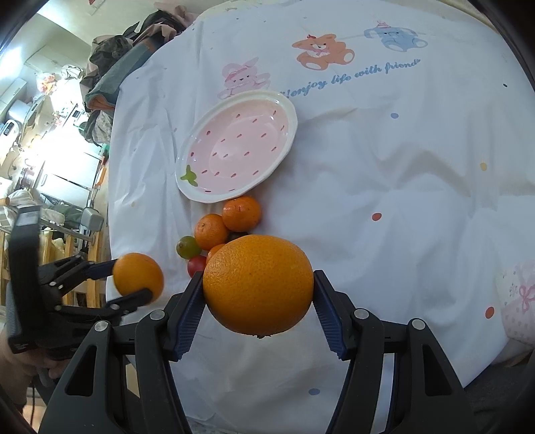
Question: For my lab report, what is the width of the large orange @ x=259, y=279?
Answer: ~5.4 cm.

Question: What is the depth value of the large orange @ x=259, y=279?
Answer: ~8.8 cm.

